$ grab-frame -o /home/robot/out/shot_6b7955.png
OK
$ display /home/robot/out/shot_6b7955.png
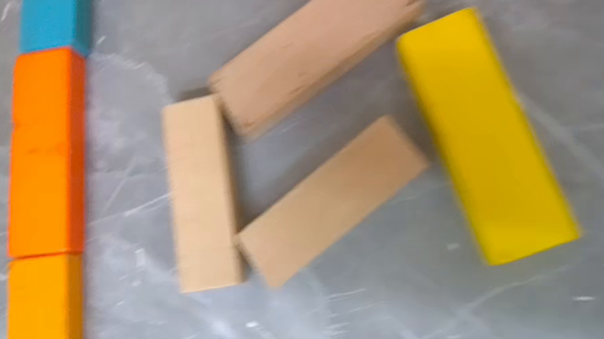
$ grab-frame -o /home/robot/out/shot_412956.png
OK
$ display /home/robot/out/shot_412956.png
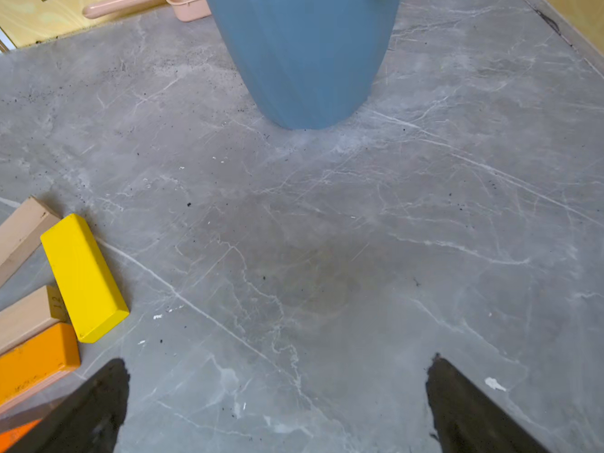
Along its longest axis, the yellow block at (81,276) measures 9.2 centimeters.
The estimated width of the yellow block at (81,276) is 3.6 centimeters.
